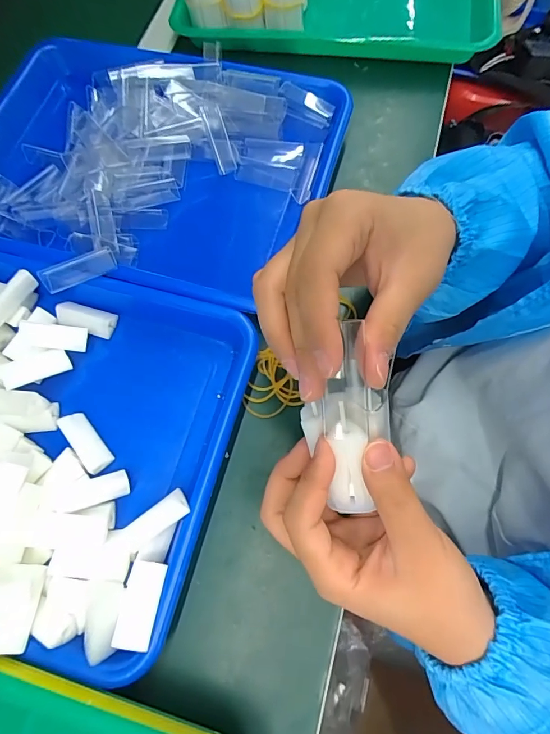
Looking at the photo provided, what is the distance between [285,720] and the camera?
0.25 metres

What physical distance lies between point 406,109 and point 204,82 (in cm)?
19.8

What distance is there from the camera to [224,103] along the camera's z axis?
375mm

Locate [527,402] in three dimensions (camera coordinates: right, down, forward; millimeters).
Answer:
(171, 24, 280)

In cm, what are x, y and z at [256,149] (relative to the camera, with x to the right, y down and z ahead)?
(-1.8, -20.4, 38.9)

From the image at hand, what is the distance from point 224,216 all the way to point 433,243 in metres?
0.24

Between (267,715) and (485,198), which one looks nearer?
(485,198)

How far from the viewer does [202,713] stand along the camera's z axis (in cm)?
24.9

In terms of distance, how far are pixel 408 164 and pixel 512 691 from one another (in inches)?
15.53

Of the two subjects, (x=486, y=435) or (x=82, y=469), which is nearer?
(x=82, y=469)

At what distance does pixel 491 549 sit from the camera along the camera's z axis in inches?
12.19

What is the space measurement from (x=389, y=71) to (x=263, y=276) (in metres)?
0.37

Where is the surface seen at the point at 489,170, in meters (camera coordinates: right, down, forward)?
(0.133, -0.122, 0.257)

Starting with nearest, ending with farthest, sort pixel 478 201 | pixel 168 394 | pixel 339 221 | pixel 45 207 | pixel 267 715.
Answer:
pixel 339 221
pixel 478 201
pixel 267 715
pixel 168 394
pixel 45 207

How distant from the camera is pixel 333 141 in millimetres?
372

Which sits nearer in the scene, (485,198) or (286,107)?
(485,198)

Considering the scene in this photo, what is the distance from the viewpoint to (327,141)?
37.6 cm

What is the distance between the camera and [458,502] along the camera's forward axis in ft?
1.09

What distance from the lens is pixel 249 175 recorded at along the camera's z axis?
0.38 meters

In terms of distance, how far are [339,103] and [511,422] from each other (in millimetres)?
313

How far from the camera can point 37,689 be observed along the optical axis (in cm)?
22.3

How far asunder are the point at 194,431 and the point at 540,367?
9.45 inches

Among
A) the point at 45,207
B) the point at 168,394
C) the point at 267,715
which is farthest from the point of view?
the point at 45,207
